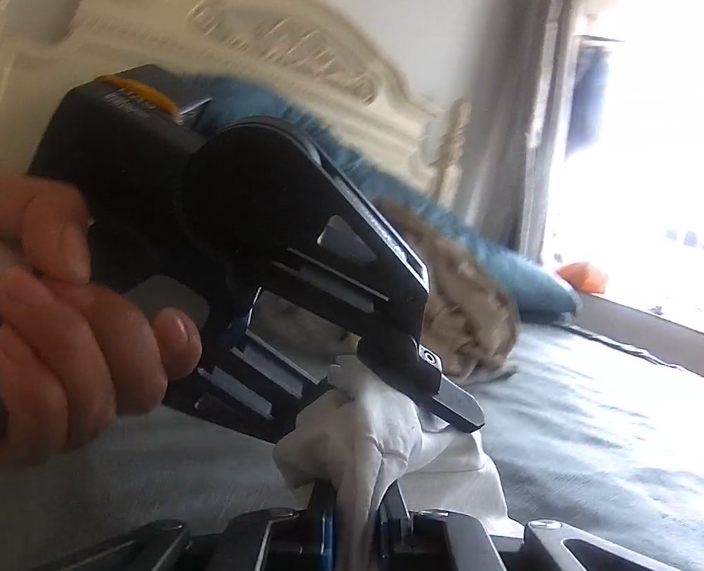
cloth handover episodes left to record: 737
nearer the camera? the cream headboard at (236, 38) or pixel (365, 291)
pixel (365, 291)

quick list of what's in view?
hand, black grippers, white cloth, bed, headboard, blue pillow, brown fabric, curtain, window, orange item

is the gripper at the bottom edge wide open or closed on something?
It's closed, with its jaws pinching the white cloth.

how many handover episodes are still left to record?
737 episodes

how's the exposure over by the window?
It's blown out, with the window area mostly washed to white.

